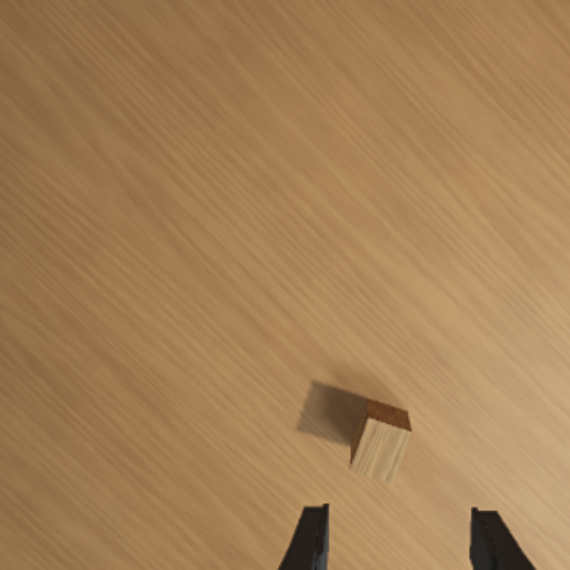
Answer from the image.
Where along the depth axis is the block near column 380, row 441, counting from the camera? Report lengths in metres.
0.286 meters
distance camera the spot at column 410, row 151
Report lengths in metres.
0.283 meters
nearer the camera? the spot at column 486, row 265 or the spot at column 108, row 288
The spot at column 486, row 265
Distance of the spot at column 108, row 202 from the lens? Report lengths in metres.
0.319 meters
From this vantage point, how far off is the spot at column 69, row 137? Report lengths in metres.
0.316 meters
